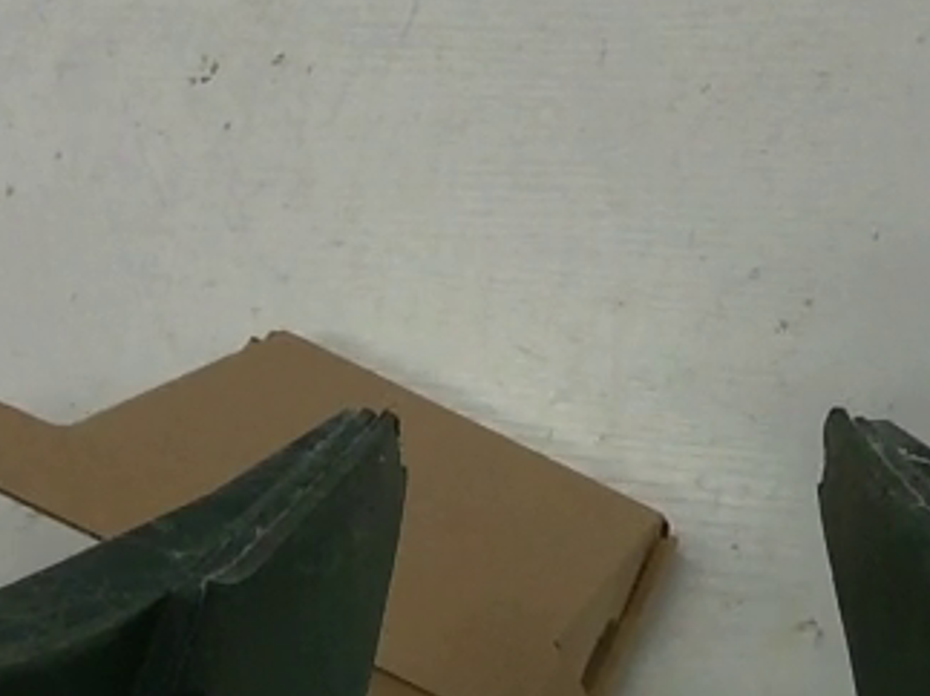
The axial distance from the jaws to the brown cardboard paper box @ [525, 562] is 4.2 cm.
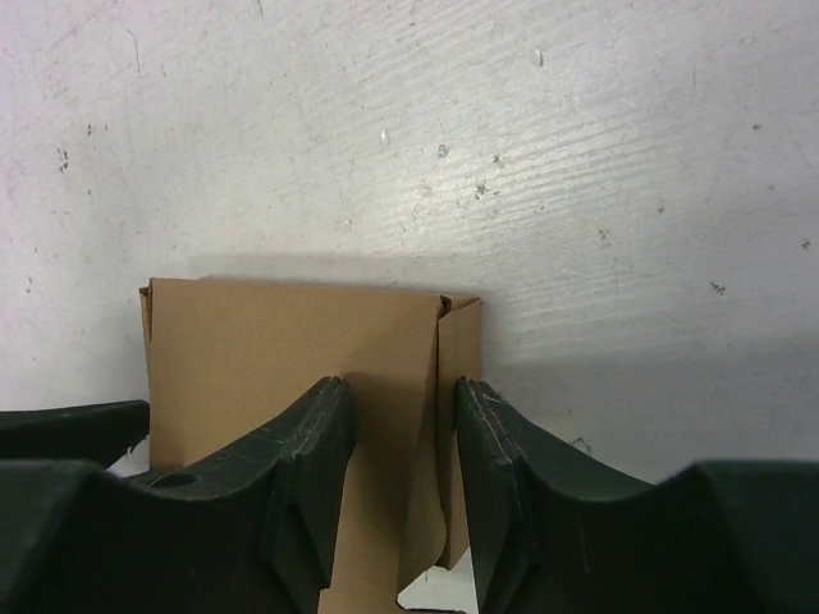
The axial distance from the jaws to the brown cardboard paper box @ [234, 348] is 1.7 cm.
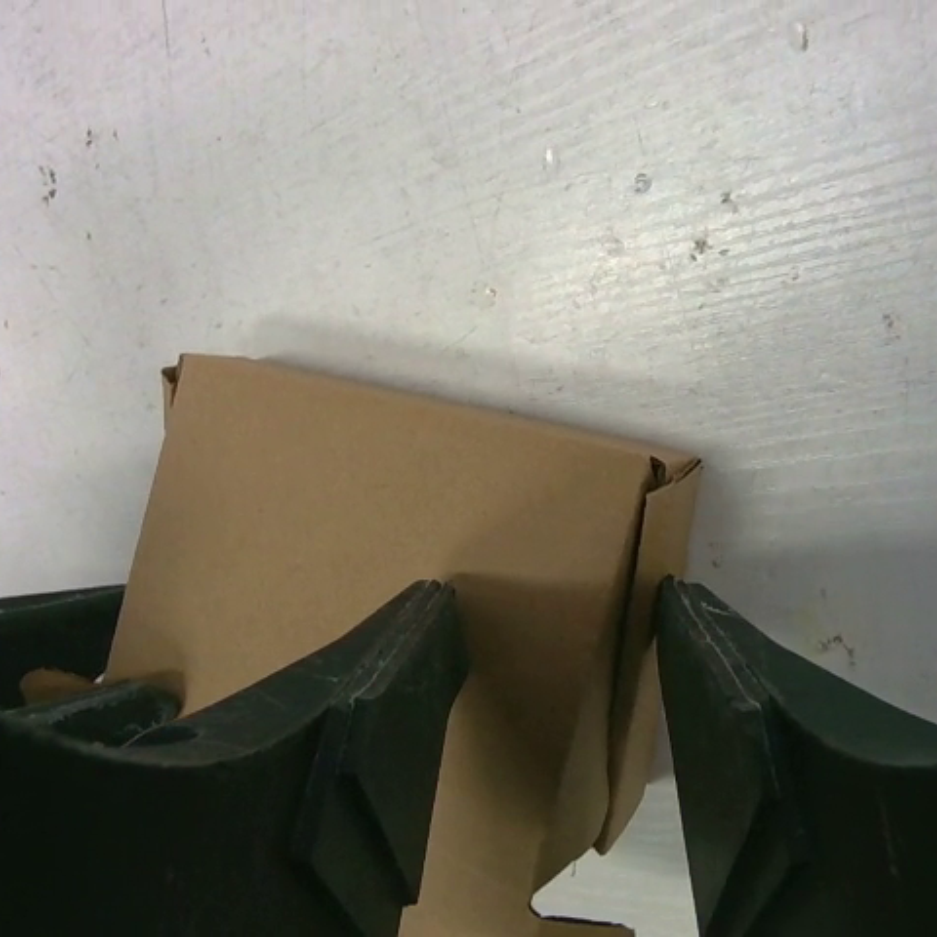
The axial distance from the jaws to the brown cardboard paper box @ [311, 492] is 2.2 cm.
